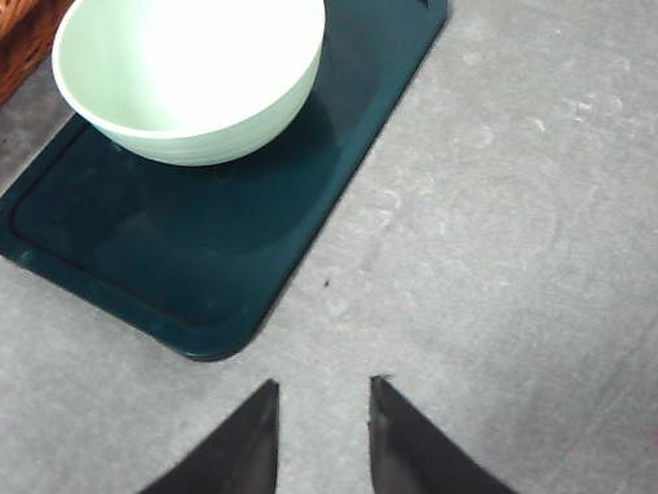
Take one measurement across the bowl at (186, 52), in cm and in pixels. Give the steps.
Actual span ~ 12.6 cm
Edge pixels: (52, 56), (319, 56)
Apparent span = 319 - 52 = 267 px
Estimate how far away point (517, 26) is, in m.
0.35
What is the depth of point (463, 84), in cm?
33.2
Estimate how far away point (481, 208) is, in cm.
29.6
